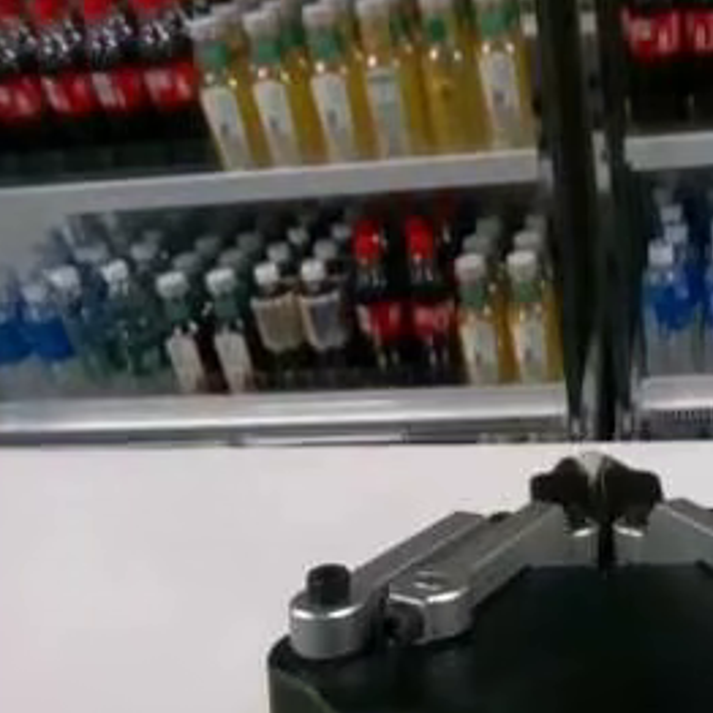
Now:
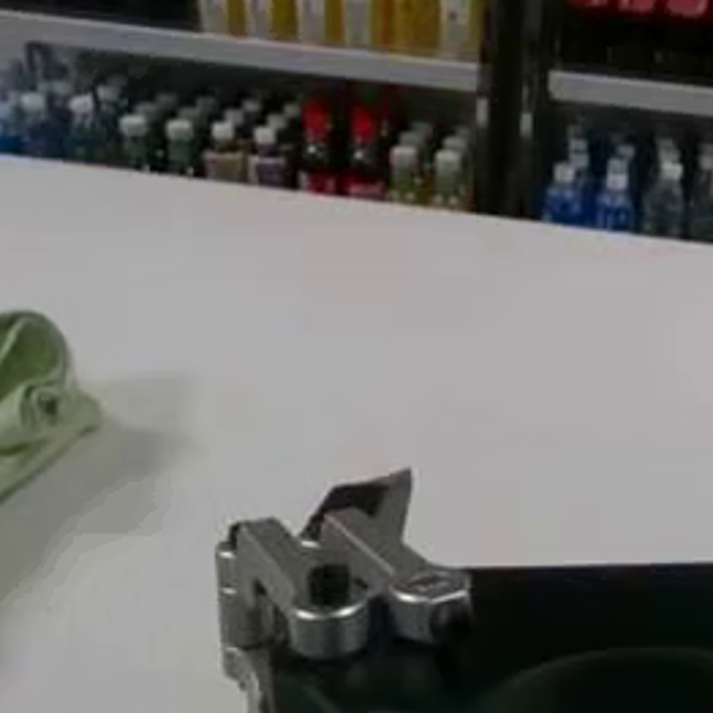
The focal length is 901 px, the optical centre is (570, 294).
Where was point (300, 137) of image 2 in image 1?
[352, 264]
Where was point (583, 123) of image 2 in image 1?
[673, 183]
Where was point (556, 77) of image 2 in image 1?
[632, 145]
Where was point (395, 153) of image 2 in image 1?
[461, 266]
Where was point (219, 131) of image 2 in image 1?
[262, 275]
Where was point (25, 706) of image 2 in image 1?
out of view
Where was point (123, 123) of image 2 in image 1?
[161, 285]
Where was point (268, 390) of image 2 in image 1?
out of view
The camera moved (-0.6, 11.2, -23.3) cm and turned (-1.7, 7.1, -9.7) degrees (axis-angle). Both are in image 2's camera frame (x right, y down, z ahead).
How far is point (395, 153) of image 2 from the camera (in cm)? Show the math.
Match in image 1: (461, 266)
Lens distortion: small
Without the rotation = (461, 266) rotated by (1.7, -7.1, 9.7) degrees = (354, 210)
Parallax in y = 210 − 153 = 57 px
Pixels from centre = 210 − 294 = -84 px
Depth = (focal length × move down − pixels from centre × move ahead) / parallax = (901 × 11.2 − (-84) × (-23.3)) / 57 = (10091.2 − 1957.2) / 57 = 8134 / 57 = 142.7 cm
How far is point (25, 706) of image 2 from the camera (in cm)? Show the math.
Match in image 1: out of view, so can't triangulate
Depth by eye ≈ 29.6 cm
